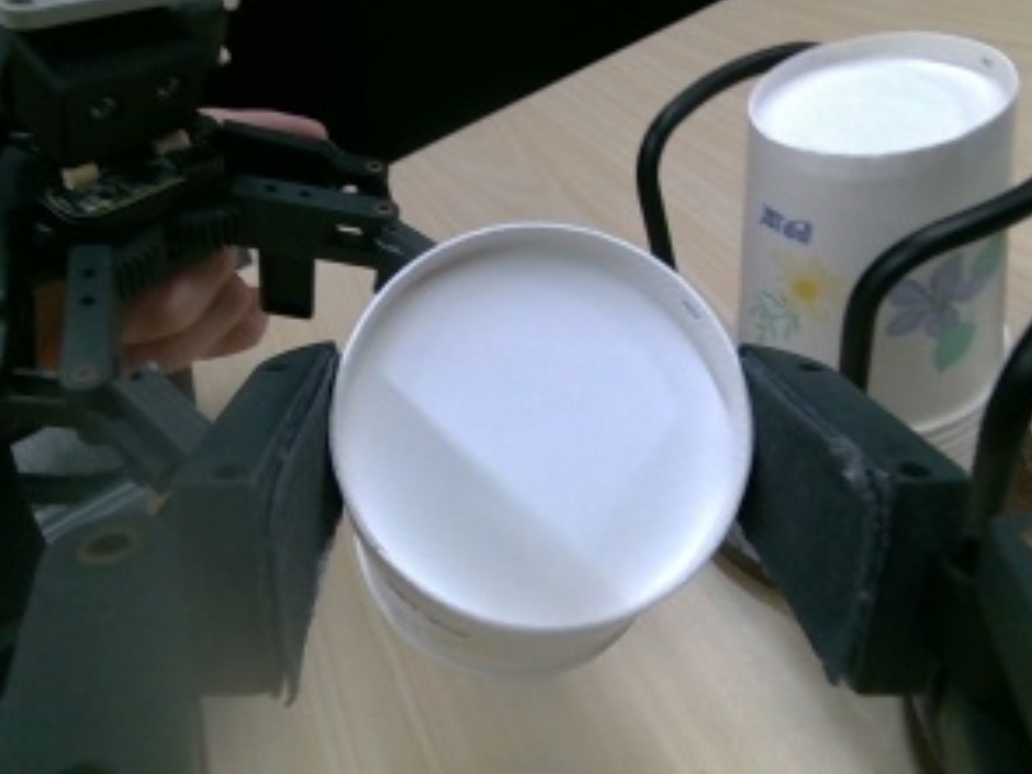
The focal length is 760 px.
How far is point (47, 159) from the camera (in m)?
0.20
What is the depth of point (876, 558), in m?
0.07
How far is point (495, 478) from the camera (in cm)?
8.8
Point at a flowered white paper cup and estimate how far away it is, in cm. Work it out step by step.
Location: (536, 422)
Endpoints: (540, 225), (540, 667)
Size in the image = 667 - 225 = 442 px
Real size ~ 5.4 cm
Distance = focal length * real size / size in the image = 760 * 5.4 / 442 = 9.3 cm
